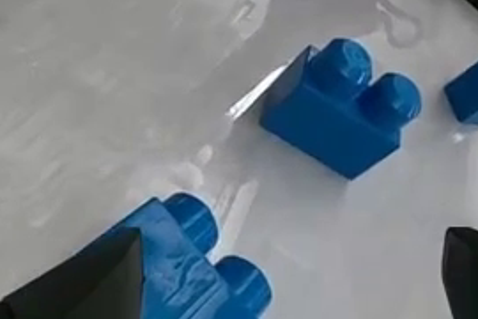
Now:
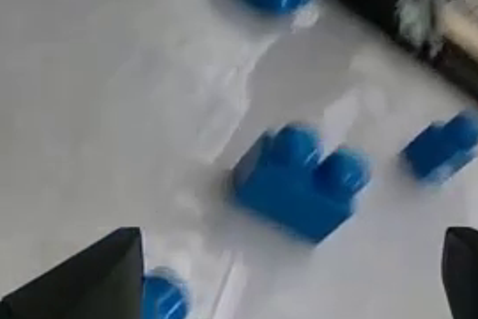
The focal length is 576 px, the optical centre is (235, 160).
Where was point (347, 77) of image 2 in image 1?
[389, 3]
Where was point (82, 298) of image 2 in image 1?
on the gripper
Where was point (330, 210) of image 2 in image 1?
[375, 140]
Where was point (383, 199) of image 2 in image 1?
[423, 137]
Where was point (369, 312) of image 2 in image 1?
[406, 256]
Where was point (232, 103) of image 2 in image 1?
[267, 18]
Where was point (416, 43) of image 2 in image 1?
out of view
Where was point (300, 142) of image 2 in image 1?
[350, 59]
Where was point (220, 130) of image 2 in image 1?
[253, 45]
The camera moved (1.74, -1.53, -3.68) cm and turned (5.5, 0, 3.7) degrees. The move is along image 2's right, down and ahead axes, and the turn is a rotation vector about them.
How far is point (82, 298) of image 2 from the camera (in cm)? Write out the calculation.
Match in image 1: it moves with the camera, so can't triangulate
Estimated depth ≈ 7.4 cm
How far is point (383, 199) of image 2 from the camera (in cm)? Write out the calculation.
Match in image 1: (423, 137)
Lens distortion: small
With the camera's turn undone = (423, 137) rotated by (-5.5, 0, -3.7) degrees = (423, 180)
Parallax in x = 423 - 383 = 40 px
Pixels from centre = 423 - 235 = 188 px
Depth = (focal length · move right - pixels from centre · move ahead) / parallax = (576 · 1.74 - 188 · (-3.68)) / 40 = (1002.24 - (-691.84)) / 40 = 1694.08 / 40 = 42.4 cm
